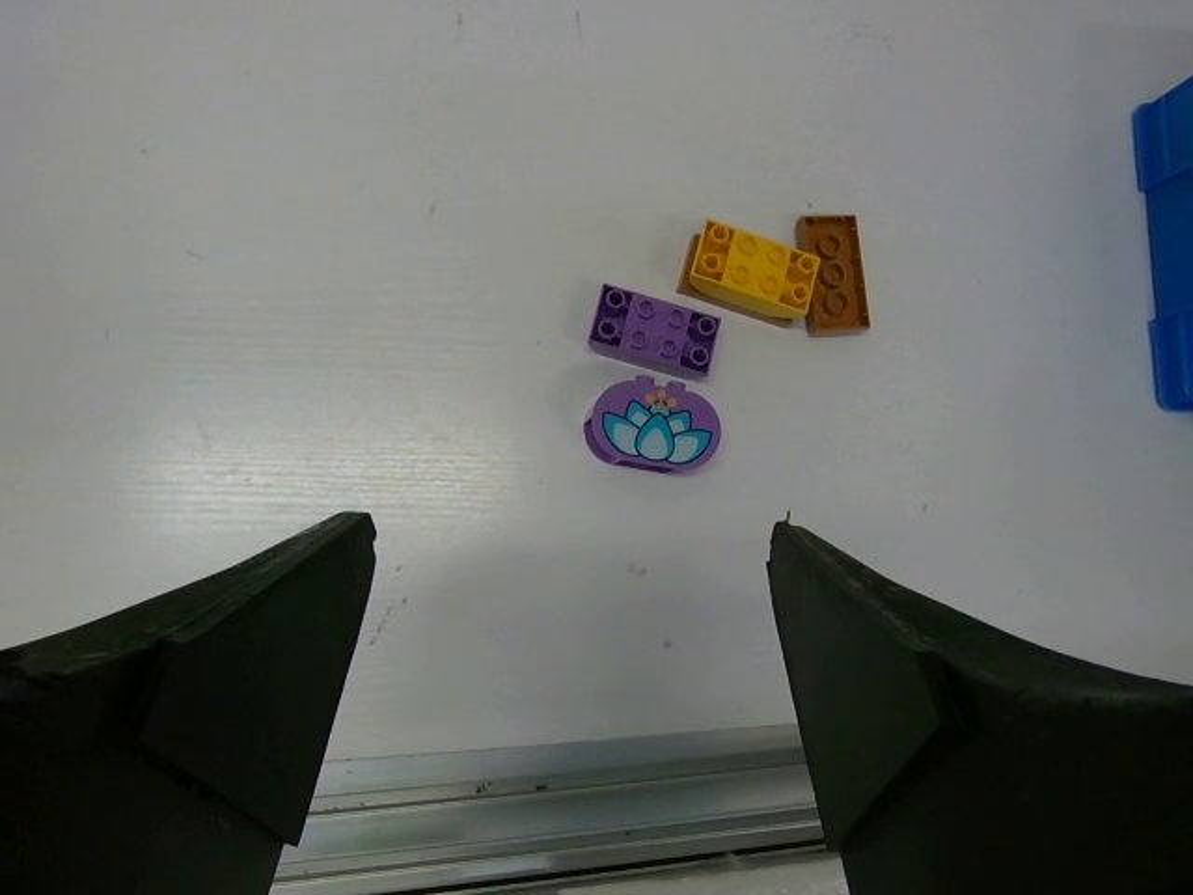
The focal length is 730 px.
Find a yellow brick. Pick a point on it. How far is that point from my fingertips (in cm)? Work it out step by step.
Where the fingertips would meet: pixel (566, 536), depth ≈ 14.9 cm
Yellow brick: pixel (748, 271), depth ≈ 36.2 cm
Ahead = object depth - fingertip depth = 36.2 - 14.9 = 21.3 cm
Right of the fingertips ≈ 8.1 cm
Down from the fingertips ≈ -10.7 cm
Distance = sqrt(ahead^2 + right^2 + down^2) = sqrt(21.3^2 + 8.1^2 + (-10.7)^2) = 25.2 cm
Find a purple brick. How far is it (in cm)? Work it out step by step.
Location: (644, 330)
Opposite edges: (594, 316), (713, 350)
Apparent span = sqrt((713 - 594)^2 + (350 - 316)^2) = 124 px
Actual span ≈ 6.2 cm
Depth = focal length * actual span / apparent span = 730 * 6.2 / 124 = 36.5 cm
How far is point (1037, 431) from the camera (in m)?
0.414
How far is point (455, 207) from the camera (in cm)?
37.5
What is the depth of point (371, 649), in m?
0.350
